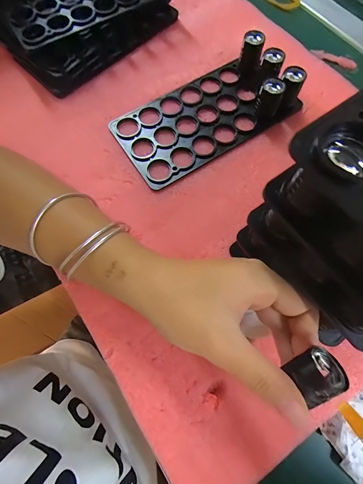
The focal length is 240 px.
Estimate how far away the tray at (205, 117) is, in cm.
26.1
